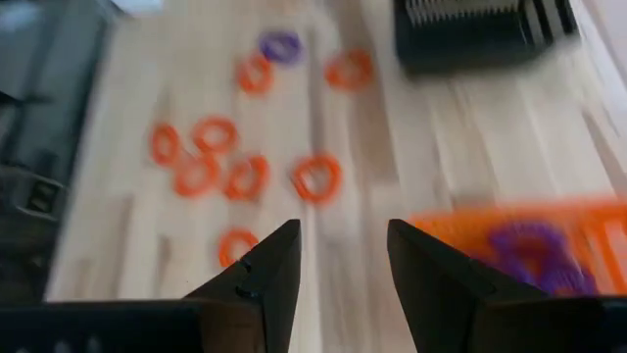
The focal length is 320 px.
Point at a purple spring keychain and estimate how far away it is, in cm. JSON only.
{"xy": [279, 42], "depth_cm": 42.0}
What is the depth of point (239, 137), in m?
0.379
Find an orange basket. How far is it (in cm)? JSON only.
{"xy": [589, 220], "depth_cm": 24.0}
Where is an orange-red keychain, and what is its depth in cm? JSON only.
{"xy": [256, 166], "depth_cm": 35.8}
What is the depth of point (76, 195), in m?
0.405
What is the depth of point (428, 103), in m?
0.342
